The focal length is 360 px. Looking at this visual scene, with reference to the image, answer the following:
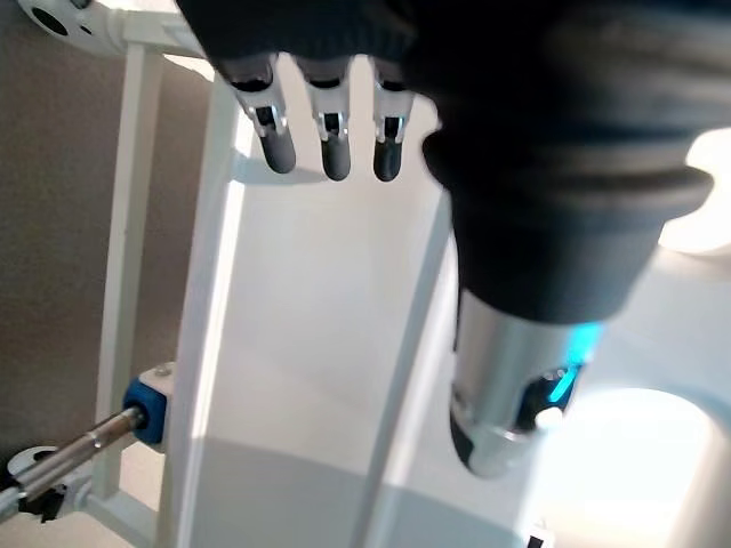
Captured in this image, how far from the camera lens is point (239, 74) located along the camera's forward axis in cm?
10.5

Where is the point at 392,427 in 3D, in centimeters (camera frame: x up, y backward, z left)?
(-6.9, -18.5, -1.0)

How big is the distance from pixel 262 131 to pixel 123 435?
0.307 meters

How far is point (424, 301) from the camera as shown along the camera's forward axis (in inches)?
6.78

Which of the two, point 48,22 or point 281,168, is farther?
point 48,22

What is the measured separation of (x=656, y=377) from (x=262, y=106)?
8.58 inches

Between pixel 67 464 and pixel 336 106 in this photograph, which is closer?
pixel 336 106

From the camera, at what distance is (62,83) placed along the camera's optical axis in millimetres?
481

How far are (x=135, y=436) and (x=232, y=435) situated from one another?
6.90 inches

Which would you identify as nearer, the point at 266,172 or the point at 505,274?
the point at 505,274

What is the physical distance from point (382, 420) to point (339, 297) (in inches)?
2.69

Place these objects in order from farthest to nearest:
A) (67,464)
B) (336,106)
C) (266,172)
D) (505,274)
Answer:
1. (67,464)
2. (266,172)
3. (336,106)
4. (505,274)

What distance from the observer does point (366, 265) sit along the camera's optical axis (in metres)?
0.181

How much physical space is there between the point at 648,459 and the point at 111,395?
2.153ft

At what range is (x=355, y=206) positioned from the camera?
18.0 centimetres

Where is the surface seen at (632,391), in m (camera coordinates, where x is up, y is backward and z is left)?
(-0.049, -0.184, -0.133)

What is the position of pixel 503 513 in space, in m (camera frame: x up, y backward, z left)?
(-0.104, -0.170, -0.062)

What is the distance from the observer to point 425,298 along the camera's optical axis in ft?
0.564

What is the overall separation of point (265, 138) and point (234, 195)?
5.5 centimetres

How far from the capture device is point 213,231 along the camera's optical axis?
20.6 cm

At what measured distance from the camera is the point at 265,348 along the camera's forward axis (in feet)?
0.674

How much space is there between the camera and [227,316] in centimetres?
21.1

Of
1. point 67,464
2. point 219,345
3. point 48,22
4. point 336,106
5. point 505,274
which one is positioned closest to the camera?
point 505,274
